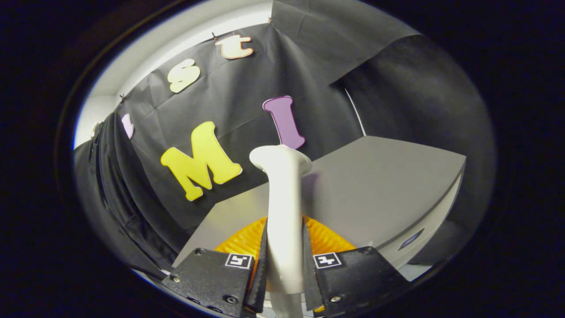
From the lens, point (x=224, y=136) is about 0.58 m away.
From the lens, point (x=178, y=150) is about 0.55 m away.
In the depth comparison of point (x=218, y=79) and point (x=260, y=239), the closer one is point (x=260, y=239).
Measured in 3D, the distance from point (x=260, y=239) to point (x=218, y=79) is 0.75 m.
